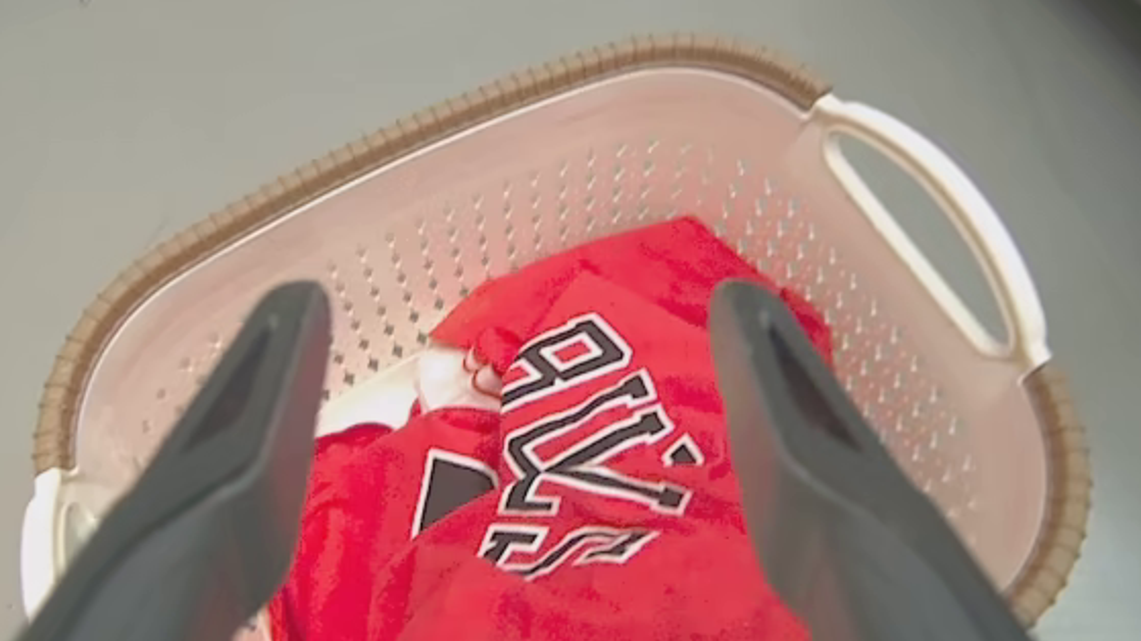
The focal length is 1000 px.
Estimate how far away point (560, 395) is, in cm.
35.9
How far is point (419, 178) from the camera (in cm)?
36.7
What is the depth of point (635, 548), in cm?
32.2
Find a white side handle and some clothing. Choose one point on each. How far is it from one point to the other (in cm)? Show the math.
White side handle: pixel (846, 123), depth ≈ 34.0 cm
Clothing: pixel (527, 572), depth ≈ 32.9 cm
Difference in the image plane ≈ 18.5 cm
Depth difference = 34.0 - 32.9 = 1.1 cm
Total distance = sqrt(difference in the image plane^2 + depth difference^2) = sqrt(18.5^2 + 1.1^2) = 18.5 cm
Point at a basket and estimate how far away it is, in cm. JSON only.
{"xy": [664, 127], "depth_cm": 39.1}
